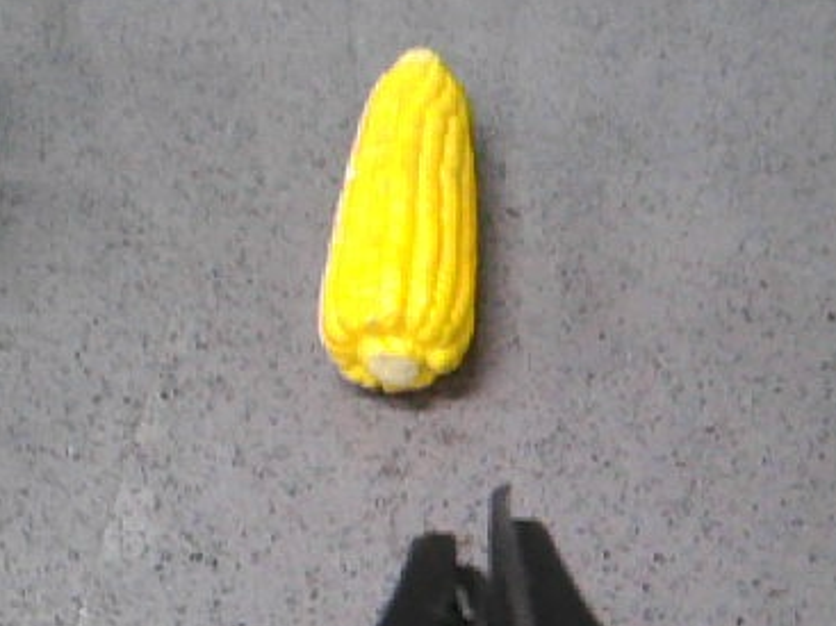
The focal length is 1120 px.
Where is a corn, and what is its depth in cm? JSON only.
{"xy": [395, 306], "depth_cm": 35.0}
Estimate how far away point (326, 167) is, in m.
0.471
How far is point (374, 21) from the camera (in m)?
0.554
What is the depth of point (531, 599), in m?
0.095
